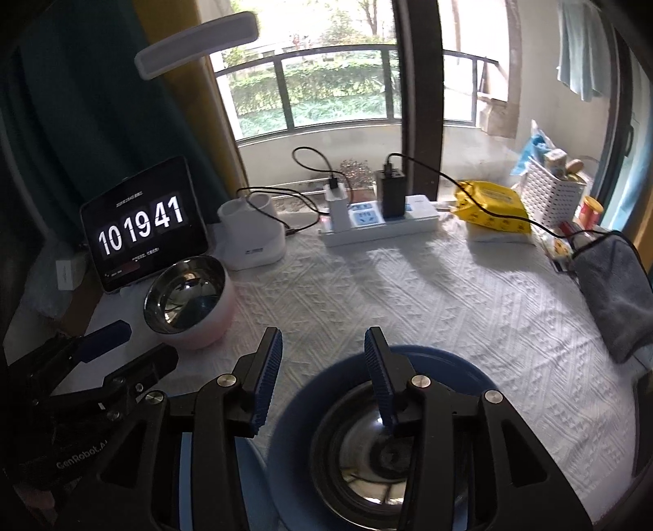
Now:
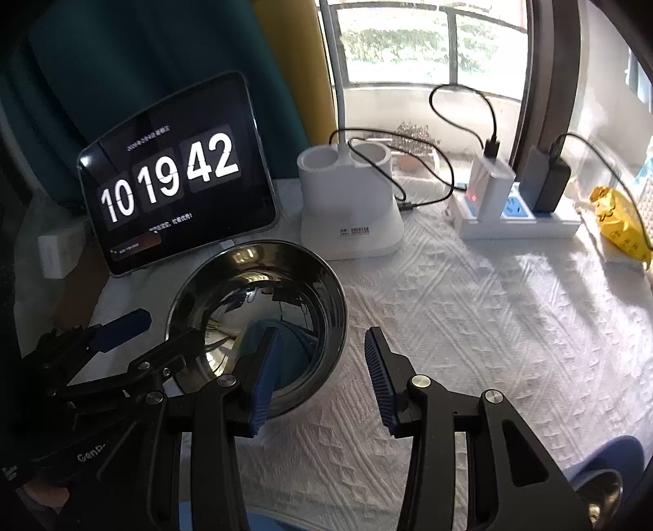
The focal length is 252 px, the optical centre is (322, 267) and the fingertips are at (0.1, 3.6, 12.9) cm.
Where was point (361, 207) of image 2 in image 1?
[257, 235]
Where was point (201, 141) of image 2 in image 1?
[163, 201]
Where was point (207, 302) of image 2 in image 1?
[164, 292]
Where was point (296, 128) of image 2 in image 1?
[217, 183]
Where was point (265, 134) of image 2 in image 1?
[200, 195]
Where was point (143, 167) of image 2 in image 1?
[127, 218]
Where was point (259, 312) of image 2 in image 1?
[192, 293]
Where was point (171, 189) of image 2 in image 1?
[145, 232]
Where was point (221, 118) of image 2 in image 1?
[174, 186]
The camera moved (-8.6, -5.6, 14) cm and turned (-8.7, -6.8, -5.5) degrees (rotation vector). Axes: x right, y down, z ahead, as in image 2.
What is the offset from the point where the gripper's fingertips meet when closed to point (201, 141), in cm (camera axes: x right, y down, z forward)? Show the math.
Same point in image 1: (163, 201)
Lens distortion: too large to triangulate
Depth ~ 21.2 cm
Right of the camera ~ -12.3 cm
Down from the camera ~ -12.8 cm
Offset = (right, down, depth) - fingertips = (-12.3, -12.8, 21.2) - (0.1, 3.6, 12.9) = (-12.4, -16.4, 8.3) cm
Would the fingertips close on that exact spot? no
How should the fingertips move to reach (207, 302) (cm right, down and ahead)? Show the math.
Same point in image 1: (164, 292)
Lens distortion: large, but it mostly cancels out here
Without the rotation = (164, 292) rotated by (8.7, 6.8, 5.5) degrees = (203, 240)
Shift in y = 240 - 302 = -62 px
Pixels from centre = 240 - 267 = -27 px
Depth = (focal length * move down - pixels from centre * move ahead) / shift = (252 * (-5.6) - (-27) * 14) / (-62) = (-1411.2 - (-378)) / (-62) = -1033.2 / (-62) = 16.7 cm
Right of the camera ~ -8.2 cm
Down from the camera ~ 2.5 cm
Offset = (right, down, depth) - fingertips = (-8.2, 2.5, 16.7) - (0.1, 3.6, 12.9) = (-8.3, -1.1, 3.8) cm
Would the fingertips close on that exact spot? no
